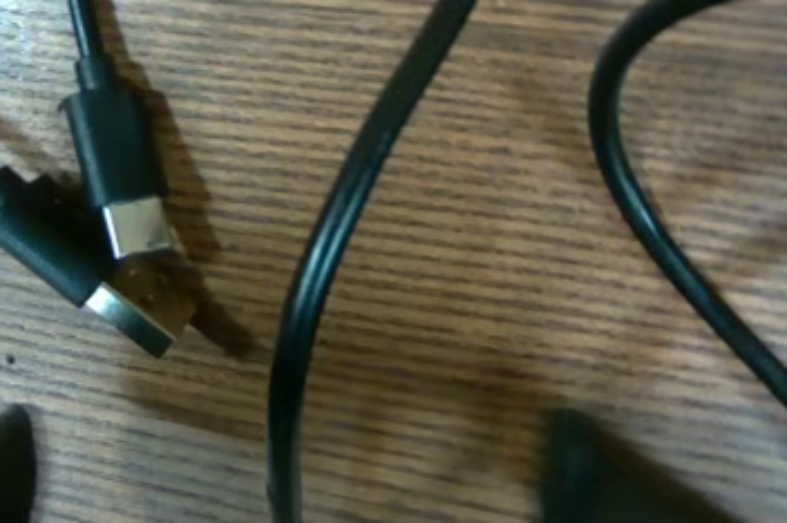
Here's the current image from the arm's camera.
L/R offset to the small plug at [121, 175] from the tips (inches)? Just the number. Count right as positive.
-0.9
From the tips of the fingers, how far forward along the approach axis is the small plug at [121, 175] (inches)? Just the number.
0.6
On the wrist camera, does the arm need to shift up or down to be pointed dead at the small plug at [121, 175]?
up
